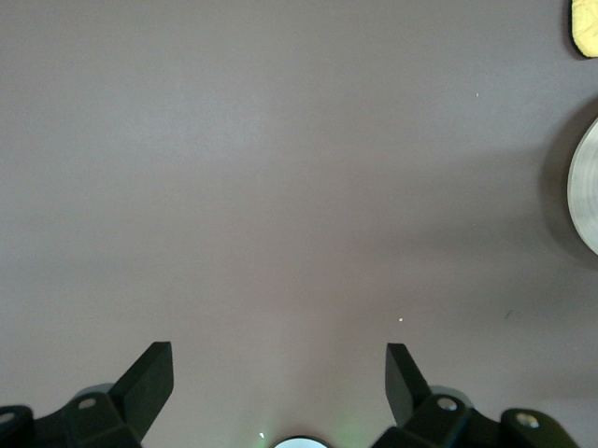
From where this photo was taken, how far away is the surface at <509, 108>?
=> 56.3 centimeters.
From where this photo was taken, how far away is the surface at <463, 377>?
=> 66.4 centimeters.
From where this photo was taken, how far away is the surface at <469, 236>?
=> 60.9 centimeters.
From where this photo was taken, how far away is the surface at <510, 377>?
=> 66.0 centimeters.
